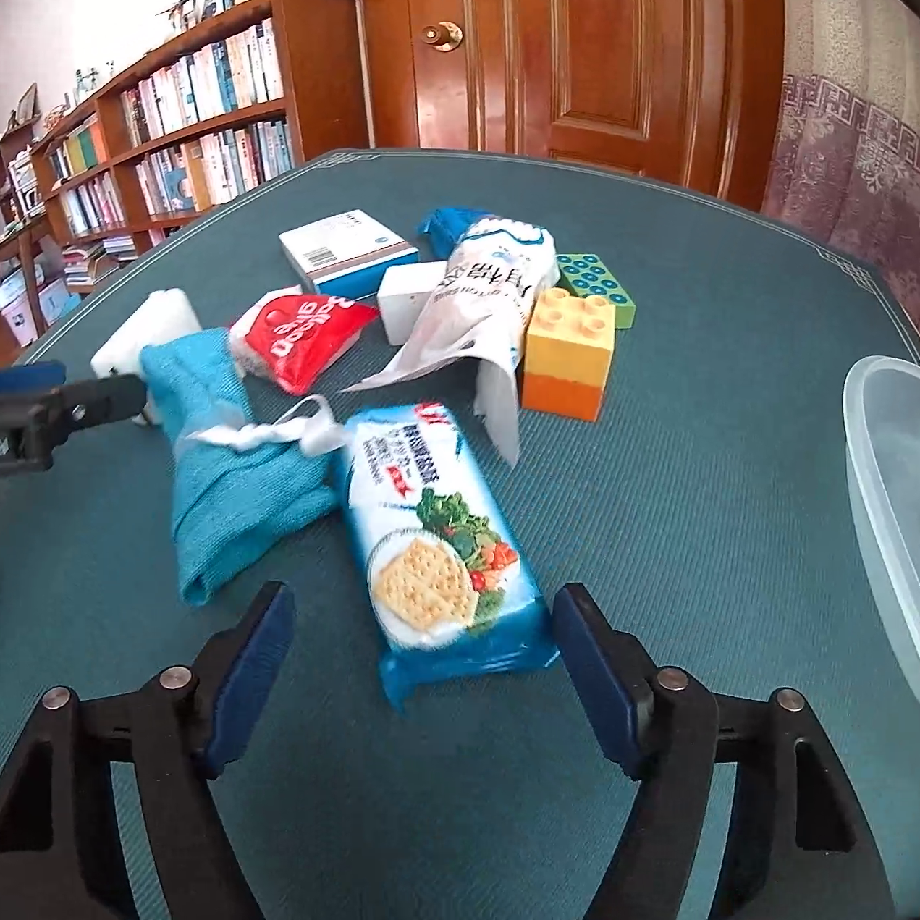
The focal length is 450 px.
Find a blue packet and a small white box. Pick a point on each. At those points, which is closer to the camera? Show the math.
Blue packet: at (455, 598), depth ≈ 10.7 cm
Small white box: at (342, 255), depth ≈ 24.1 cm
Comparison: 10.7 < 24.1
Answer: blue packet
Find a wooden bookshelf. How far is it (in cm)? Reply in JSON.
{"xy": [331, 101], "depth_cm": 66.8}
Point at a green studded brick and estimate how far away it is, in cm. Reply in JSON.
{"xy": [584, 274], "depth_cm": 21.7}
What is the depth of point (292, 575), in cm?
14.1
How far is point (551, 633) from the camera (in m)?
0.11
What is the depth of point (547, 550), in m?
0.14
